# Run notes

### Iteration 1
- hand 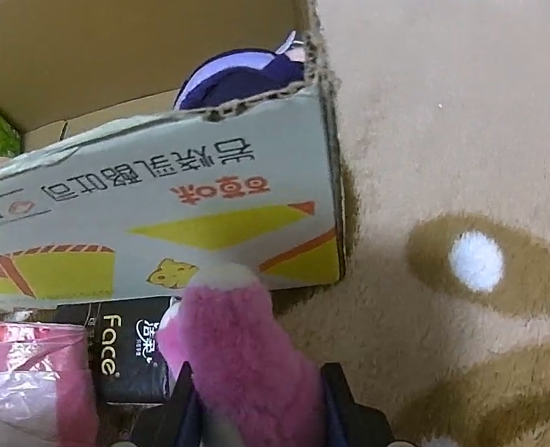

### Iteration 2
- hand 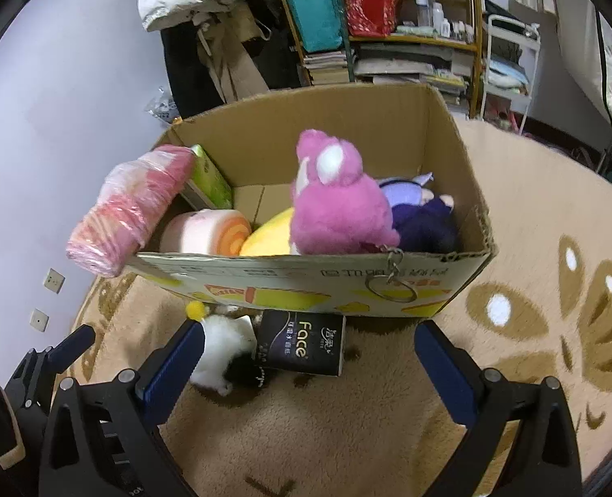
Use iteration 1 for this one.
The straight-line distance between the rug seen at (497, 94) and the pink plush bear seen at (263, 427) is 0.22 m.
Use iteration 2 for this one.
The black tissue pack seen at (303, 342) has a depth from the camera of 0.17 m.
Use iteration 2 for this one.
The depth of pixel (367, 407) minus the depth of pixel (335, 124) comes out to -0.04 m.
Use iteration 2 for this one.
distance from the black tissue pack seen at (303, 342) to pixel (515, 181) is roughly 0.29 m
